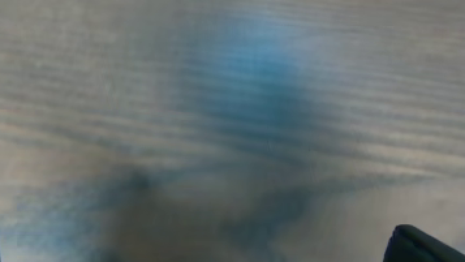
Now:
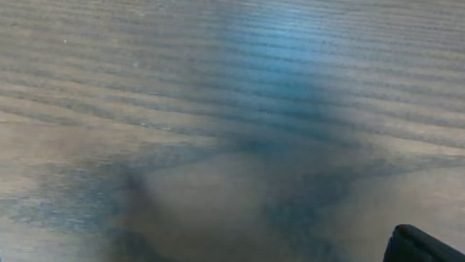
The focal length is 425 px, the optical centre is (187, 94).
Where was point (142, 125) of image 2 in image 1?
[113, 147]
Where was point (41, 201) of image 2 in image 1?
[16, 221]
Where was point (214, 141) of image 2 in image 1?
[183, 161]
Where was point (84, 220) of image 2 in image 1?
[58, 240]
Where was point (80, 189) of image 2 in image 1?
[54, 210]
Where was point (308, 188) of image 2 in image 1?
[267, 206]
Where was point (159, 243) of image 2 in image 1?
[129, 259]
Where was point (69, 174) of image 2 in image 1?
[44, 195]
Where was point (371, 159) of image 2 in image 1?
[325, 178]
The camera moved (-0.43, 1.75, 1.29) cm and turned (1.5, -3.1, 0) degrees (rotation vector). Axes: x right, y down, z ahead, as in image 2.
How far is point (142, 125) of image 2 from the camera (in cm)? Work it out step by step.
Match in image 1: (113, 147)
Lens distortion: small
With the camera's turn undone = (113, 147) rotated by (-1.5, 3.1, 0) degrees = (136, 158)
Parallax in y = 158 - 125 = 33 px
Pixels from centre = 158 - 94 = 64 px
Depth = (focal length * move down - pixels from centre * move ahead) / parallax = (425 * 1.75 - 64 * 1.29) / 33 = (743.75 - 82.56) / 33 = 661.19 / 33 = 20.0 cm
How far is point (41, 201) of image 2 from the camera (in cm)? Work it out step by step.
Match in image 1: (16, 221)
Lens distortion: small
With the camera's turn undone = (16, 221) rotated by (-1.5, 3.1, 0) degrees = (41, 231)
Parallax in y = 231 - 201 = 30 px
Pixels from centre = 231 - 94 = 137 px
Depth = (focal length * move down - pixels from centre * move ahead) / parallax = (425 * 1.75 - 137 * 1.29) / 30 = (743.75 - 176.73) / 30 = 567.02 / 30 = 18.9 cm
